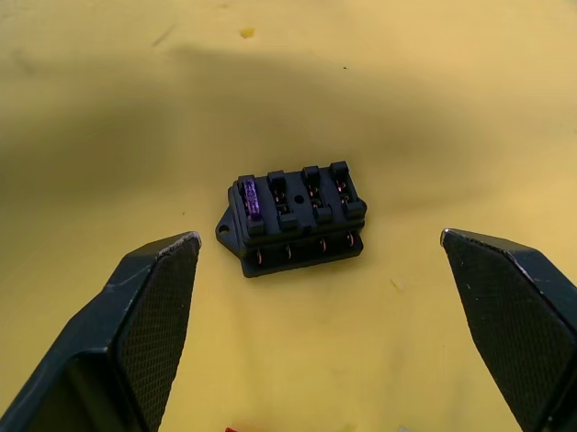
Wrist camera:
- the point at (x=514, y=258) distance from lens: 7 cm
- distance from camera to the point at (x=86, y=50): 24 cm
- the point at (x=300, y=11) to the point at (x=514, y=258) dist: 28 cm
